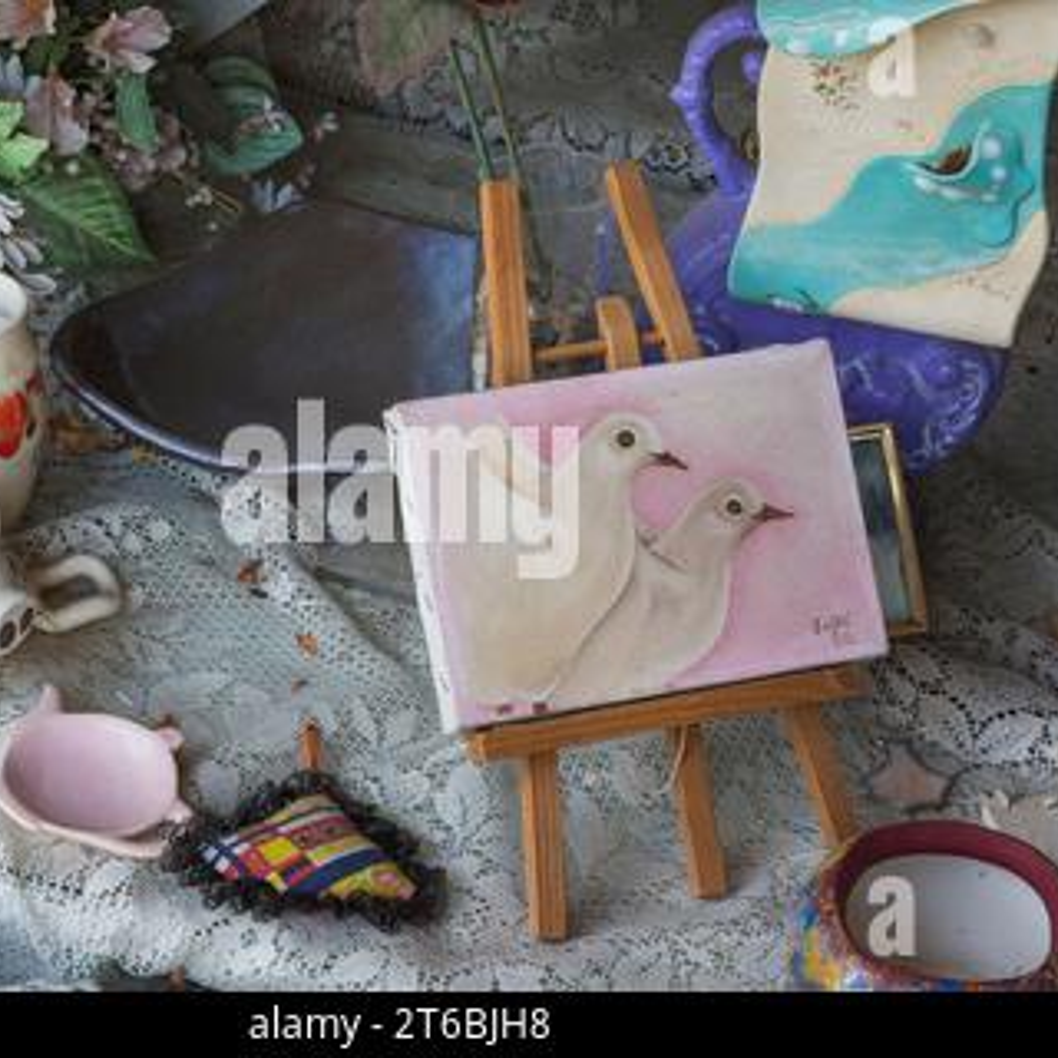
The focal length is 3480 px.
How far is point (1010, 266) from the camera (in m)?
1.32
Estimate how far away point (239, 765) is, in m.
1.35
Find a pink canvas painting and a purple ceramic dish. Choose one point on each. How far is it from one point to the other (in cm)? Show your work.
Pink canvas painting: at (633, 533), depth ≈ 125.3 cm
Purple ceramic dish: at (947, 910), depth ≈ 119.5 cm
Difference in the image plane ≈ 16.6 cm
Depth difference = 125.3 − 119.5 = 5.8 cm
Distance = √(difference in the image plane² + depth difference²) = √(16.6² + 5.8²) = 17.6 cm
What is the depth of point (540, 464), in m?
1.24
